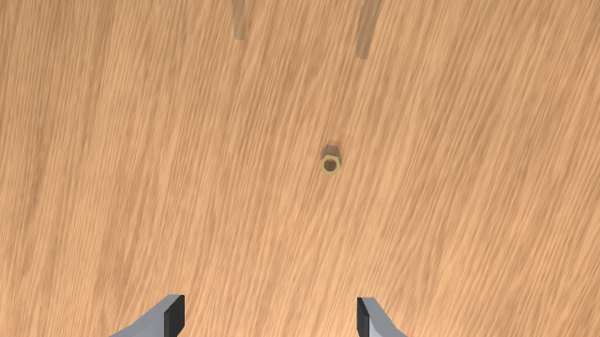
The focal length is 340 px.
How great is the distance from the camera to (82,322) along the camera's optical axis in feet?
0.941

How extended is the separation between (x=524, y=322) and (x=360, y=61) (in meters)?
0.201

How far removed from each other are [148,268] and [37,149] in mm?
131

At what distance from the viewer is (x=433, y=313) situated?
234mm

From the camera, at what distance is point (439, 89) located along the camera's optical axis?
0.218 meters

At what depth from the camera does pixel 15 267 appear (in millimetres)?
293

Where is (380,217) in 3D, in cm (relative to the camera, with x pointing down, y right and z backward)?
(3.3, 5.4, -23.3)

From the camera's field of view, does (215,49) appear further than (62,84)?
No

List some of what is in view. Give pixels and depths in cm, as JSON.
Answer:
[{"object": "nut", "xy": [323, 165], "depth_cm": 23.0}]

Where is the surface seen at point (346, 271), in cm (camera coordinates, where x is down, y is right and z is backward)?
(7.2, 3.3, -24.2)

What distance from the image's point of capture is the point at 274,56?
0.234 metres

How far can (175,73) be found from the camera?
0.812 ft

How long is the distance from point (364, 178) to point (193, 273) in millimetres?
148

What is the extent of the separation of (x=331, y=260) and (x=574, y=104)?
0.179 metres

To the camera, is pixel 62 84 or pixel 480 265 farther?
pixel 62 84

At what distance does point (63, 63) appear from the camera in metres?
0.263

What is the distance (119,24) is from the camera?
251mm

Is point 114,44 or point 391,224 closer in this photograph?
point 391,224
